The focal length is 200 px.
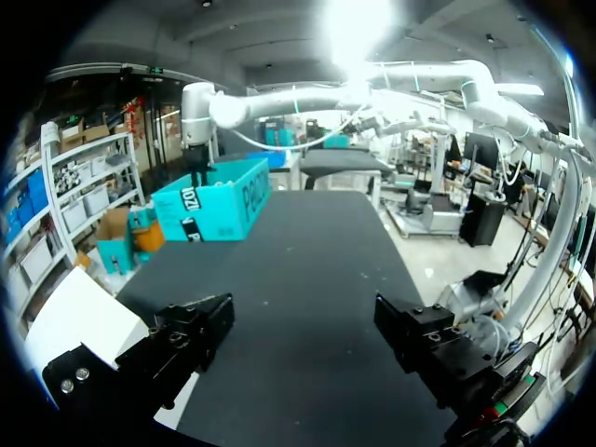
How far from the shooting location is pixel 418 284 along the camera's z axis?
126.3 cm

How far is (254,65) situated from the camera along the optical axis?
392.9 centimetres

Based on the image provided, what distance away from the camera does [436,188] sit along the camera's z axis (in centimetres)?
185.6

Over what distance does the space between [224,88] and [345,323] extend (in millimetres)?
5525

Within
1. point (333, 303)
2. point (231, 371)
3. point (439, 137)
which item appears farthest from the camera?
point (439, 137)

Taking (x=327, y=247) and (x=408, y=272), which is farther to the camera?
(x=327, y=247)

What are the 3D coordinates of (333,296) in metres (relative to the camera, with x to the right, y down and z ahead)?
(0.054, 0.121, 0.337)

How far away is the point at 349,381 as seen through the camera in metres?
0.196

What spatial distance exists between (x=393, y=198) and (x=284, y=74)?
4.554 meters

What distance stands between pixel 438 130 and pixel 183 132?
1985 mm

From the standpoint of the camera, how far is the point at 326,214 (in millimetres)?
640

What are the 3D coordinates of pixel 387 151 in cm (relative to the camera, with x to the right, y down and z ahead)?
(195.9, -181.5, 404.2)

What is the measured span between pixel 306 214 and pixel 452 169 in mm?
2295

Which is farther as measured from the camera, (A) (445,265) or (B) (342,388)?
(A) (445,265)

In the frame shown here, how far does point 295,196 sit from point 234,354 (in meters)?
0.647

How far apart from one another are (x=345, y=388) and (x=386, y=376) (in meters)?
0.060

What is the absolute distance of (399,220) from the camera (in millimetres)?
1997

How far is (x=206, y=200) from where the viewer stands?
45.5cm

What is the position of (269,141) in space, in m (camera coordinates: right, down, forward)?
(-0.355, -0.918, 1.888)

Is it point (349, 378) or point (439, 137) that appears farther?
point (439, 137)

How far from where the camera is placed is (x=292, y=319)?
0.296 metres

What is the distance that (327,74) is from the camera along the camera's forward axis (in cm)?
412.1

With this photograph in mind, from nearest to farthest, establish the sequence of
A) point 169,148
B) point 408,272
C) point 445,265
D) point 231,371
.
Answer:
point 231,371 < point 408,272 < point 445,265 < point 169,148
